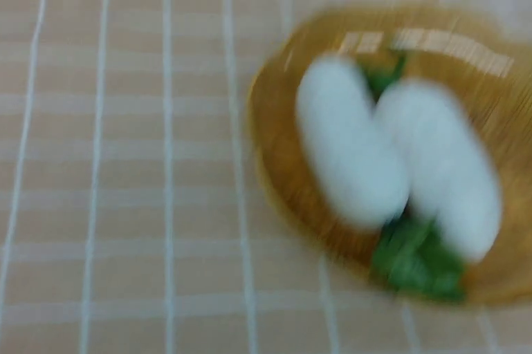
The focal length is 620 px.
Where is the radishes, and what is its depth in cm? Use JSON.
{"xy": [348, 146], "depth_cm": 32.2}
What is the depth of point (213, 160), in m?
0.402
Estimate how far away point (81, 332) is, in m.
0.342
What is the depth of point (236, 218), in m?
0.385
